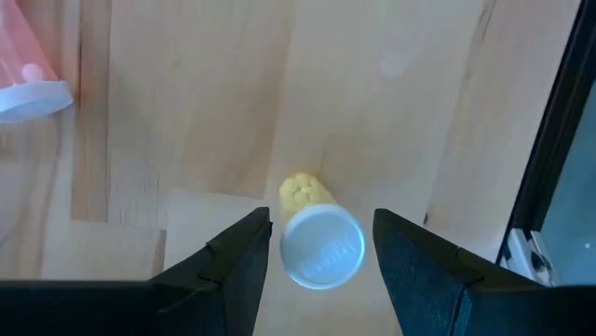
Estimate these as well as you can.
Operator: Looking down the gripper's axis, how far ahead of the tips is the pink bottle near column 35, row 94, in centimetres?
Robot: 1.9 centimetres
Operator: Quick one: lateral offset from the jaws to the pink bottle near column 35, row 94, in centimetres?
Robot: 11.0 centimetres to the left
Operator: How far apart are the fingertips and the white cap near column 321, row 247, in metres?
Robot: 0.015 metres
